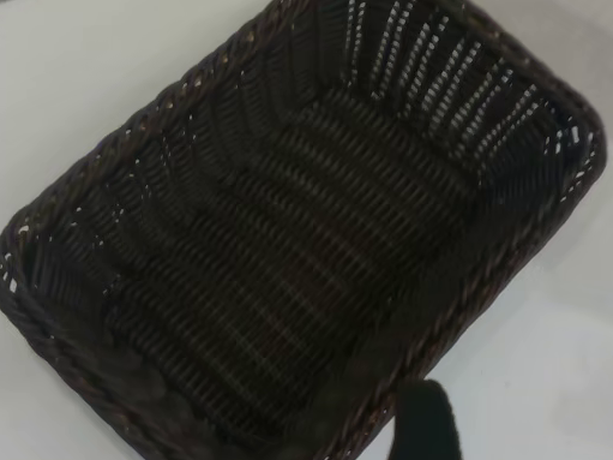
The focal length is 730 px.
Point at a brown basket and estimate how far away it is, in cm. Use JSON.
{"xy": [271, 250], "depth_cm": 46.8}
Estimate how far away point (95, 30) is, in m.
0.541
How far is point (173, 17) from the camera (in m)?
0.552
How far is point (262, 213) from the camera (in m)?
0.477
